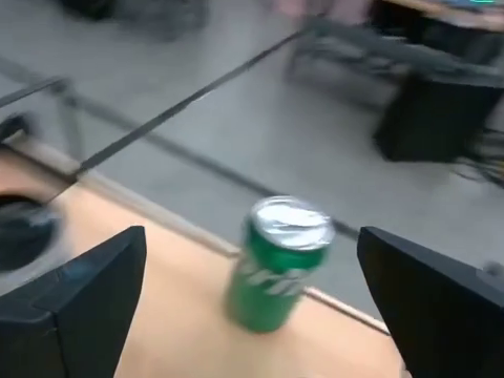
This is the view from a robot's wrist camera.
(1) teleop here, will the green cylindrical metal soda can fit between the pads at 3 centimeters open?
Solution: No
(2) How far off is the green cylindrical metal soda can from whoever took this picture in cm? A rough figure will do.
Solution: The camera is 24 centimeters from the green cylindrical metal soda can.
